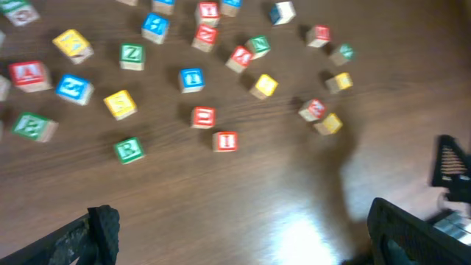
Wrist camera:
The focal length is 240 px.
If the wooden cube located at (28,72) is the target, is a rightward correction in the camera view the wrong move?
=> Yes.
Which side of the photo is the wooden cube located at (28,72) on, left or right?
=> Left.
